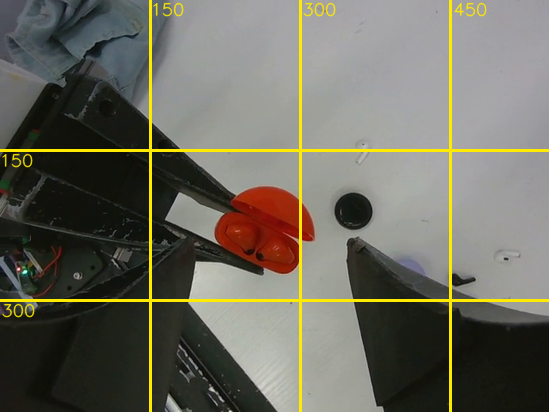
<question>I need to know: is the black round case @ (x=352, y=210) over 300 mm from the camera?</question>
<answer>Yes</answer>
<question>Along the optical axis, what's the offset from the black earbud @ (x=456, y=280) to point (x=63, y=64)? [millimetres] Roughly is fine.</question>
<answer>64</answer>
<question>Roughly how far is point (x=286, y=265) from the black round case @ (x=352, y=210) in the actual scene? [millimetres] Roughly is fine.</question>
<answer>275</answer>
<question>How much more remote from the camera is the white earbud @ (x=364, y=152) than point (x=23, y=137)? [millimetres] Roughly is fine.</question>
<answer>322</answer>
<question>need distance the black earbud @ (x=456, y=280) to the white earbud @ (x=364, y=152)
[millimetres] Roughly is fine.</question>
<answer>204</answer>
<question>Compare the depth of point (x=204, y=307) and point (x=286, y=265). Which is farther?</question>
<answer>point (x=204, y=307)</answer>
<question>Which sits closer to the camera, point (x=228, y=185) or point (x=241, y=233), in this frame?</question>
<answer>point (x=241, y=233)</answer>
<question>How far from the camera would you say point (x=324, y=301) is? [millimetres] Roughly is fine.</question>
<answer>432</answer>
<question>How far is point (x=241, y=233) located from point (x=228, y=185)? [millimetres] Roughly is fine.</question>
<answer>302</answer>
